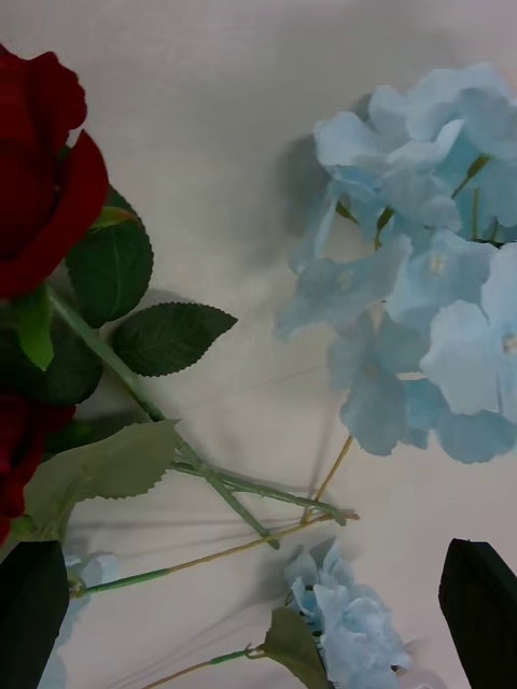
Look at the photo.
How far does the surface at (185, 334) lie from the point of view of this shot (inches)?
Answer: 7.7 in
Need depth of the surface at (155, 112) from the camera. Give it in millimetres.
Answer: 156 mm
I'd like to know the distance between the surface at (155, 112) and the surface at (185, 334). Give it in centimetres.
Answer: 9.1 cm
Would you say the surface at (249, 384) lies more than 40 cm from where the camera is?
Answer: no
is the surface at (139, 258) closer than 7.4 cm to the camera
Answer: no
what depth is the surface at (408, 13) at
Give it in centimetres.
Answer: 16.7 cm
